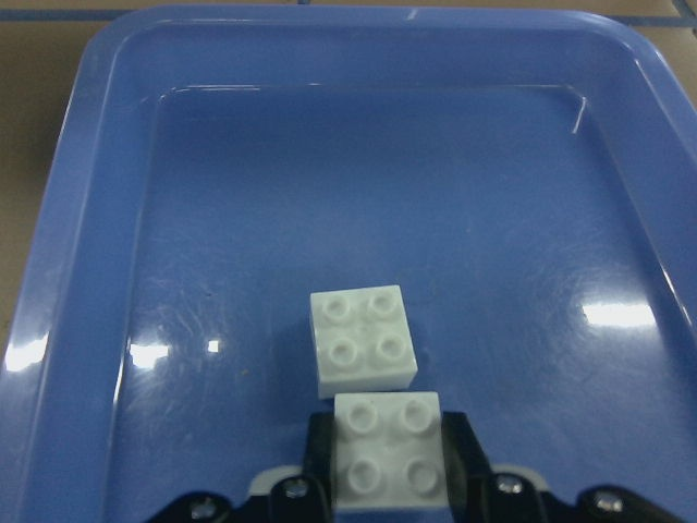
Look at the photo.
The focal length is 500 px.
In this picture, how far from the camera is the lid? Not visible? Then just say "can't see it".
can't see it
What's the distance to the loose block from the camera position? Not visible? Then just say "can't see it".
168 millimetres
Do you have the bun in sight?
no
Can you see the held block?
yes
